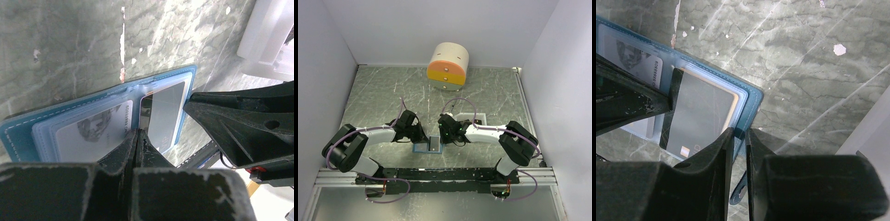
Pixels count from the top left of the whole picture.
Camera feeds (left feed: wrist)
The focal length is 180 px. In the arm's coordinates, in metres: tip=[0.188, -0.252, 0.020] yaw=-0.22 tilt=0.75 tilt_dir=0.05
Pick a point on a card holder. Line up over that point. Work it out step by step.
Card holder: at (18, 133)
Where the gripper would land: (135, 123)
Gap right in the picture ≈ -0.076 m
Gap up in the picture ≈ 0.042 m, ignoring height (the point only appears below the landing spot because of the viewpoint)
Picture right, in the arm's axes = (cos(yaw), sin(yaw)) = (cos(-0.22), sin(-0.22)) = (0.976, -0.218)
Picture up, in the arm's axes = (-sin(yaw), cos(yaw)) = (0.218, 0.976)
Move = gap right × picture right + gap up × picture up = -0.076 × (0.976, -0.218) + 0.042 × (0.218, 0.976) = (-0.065, 0.058) m
New position = tip + move = (0.188, -0.252) + (-0.065, 0.058) = (0.123, -0.194) m
Length of the move = √((-0.065)² + 0.058²) = 0.087 m
Already lined up (within 0.02 m)? 0.087 ≥ 0.02, so no
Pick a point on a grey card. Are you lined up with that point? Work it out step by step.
Grey card: at (163, 117)
Where the gripper would land: (135, 123)
Gap right in the picture ≈ 0.030 m
Gap up in the picture ≈ -0.006 m, ignoring height (the point only appears above the landing spot because of the viewpoint)
Picture right, in the arm's axes = (cos(yaw), sin(yaw)) = (cos(-0.22), sin(-0.22)) = (0.976, -0.218)
Picture up, in the arm's axes = (-sin(yaw), cos(yaw)) = (0.218, 0.976)
Move = gap right × picture right + gap up × picture up = 0.030 × (0.976, -0.218) + (-0.006) × (0.218, 0.976) = (0.028, -0.012) m
New position = tip + move = (0.188, -0.252) + (0.028, -0.012) = (0.216, -0.264) m
Length of the move = √(0.028² + (-0.012)²) = 0.030 m
Lined up (within 0.02 m)? 0.030 ≥ 0.02, so no
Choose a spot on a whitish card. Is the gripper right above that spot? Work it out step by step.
Whitish card: at (92, 131)
Where the gripper would land: (135, 123)
Gap right in the picture ≈ -0.040 m
Gap up in the picture ≈ 0.023 m, ignoring height (the point only appears below the landing spot because of the viewpoint)
Picture right, in the arm's axes = (cos(yaw), sin(yaw)) = (cos(-0.22), sin(-0.22)) = (0.976, -0.218)
Picture up, in the arm's axes = (-sin(yaw), cos(yaw)) = (0.218, 0.976)
Move = gap right × picture right + gap up × picture up = -0.040 × (0.976, -0.218) + 0.023 × (0.218, 0.976) = (-0.034, 0.031) m
New position = tip + move = (0.188, -0.252) + (-0.034, 0.031) = (0.154, -0.221) m
Length of the move = √((-0.034)² + 0.031²) = 0.046 m
Lined up (within 0.02 m)? 0.046 ≥ 0.02, so no
